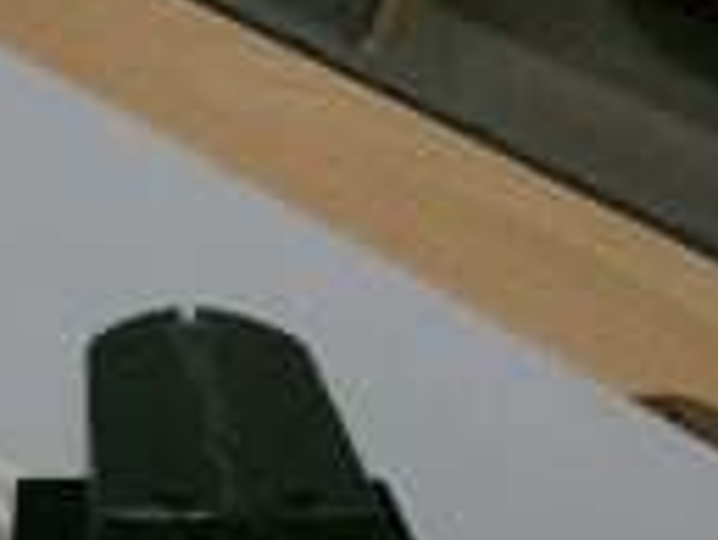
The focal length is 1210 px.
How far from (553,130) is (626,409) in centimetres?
122.1

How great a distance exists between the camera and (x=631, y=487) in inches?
12.17

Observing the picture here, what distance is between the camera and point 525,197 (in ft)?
1.37

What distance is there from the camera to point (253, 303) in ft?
1.06

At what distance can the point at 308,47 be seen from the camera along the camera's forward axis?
1533mm

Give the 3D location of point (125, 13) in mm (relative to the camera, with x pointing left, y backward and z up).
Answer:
(87, -447, 95)

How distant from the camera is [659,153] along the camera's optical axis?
153.7 cm

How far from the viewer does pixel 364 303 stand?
1.090ft

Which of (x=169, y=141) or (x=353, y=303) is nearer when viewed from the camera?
(x=353, y=303)

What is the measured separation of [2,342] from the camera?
29.1 centimetres

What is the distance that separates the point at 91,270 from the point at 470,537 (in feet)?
0.39

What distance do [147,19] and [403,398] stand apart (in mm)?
203

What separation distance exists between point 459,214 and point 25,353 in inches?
6.42

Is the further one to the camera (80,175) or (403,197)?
(403,197)

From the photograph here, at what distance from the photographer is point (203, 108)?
0.41 m

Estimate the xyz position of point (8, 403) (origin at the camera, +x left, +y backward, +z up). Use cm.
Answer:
(8.3, -27.8, -3.2)

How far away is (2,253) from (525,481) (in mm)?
144

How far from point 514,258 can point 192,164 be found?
106mm

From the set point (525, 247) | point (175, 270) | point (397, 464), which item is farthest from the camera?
point (525, 247)

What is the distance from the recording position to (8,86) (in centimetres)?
36.6

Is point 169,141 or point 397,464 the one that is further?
point 169,141

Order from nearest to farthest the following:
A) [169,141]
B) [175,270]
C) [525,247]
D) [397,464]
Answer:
[397,464] → [175,270] → [169,141] → [525,247]

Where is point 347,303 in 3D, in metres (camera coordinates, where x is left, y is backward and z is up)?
(0.004, -0.331, -0.009)
